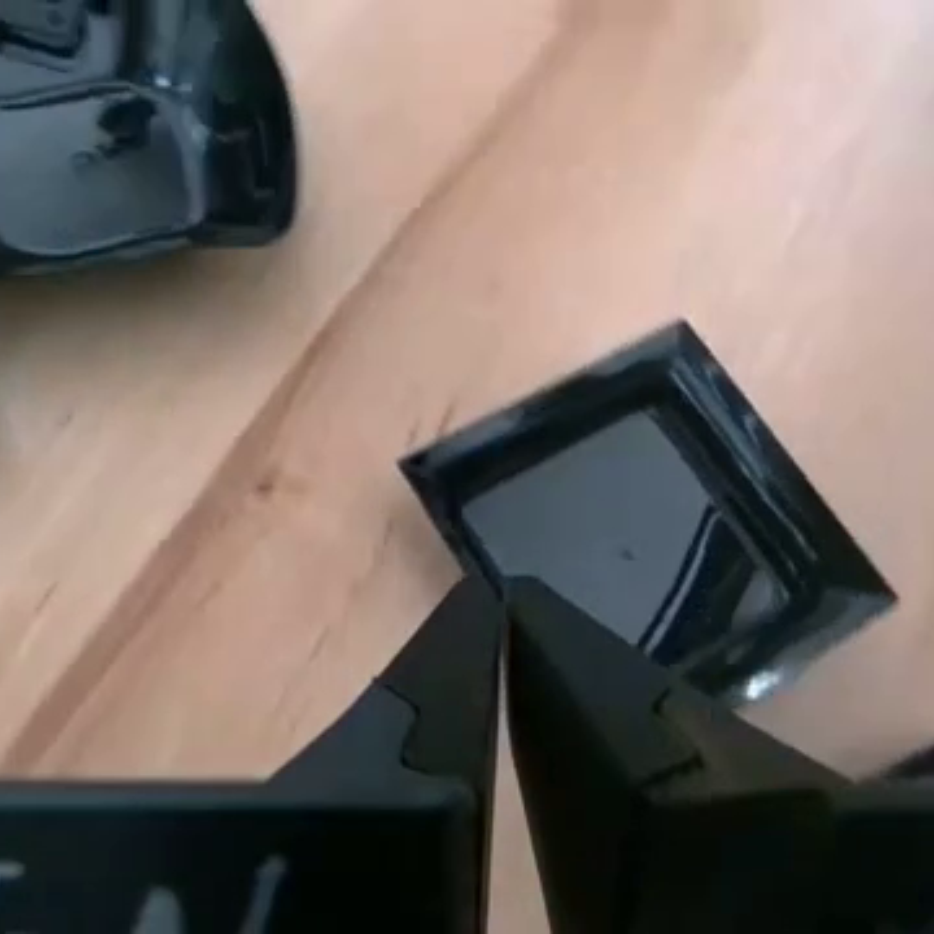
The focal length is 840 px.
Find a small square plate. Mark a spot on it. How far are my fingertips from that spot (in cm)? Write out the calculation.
Where the fingertips would meet: at (505, 623), depth ~ 11.0 cm
Small square plate: at (623, 491), depth ~ 15.7 cm
Forward = object depth - fingertip depth = 15.7 - 11.0 = 4.7 cm
Right of the fingertips ~ 2.6 cm
Down from the fingertips ~ -1.6 cm
Distance = sqrt(forward**2 + right**2 + down**2) = sqrt(4.7**2 + 2.6**2 + (-1.6)**2) = 5.6 cm
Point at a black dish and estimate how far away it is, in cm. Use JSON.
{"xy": [53, 133], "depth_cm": 17.9}
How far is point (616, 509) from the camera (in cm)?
15.5
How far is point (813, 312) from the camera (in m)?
0.181
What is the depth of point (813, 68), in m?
0.211
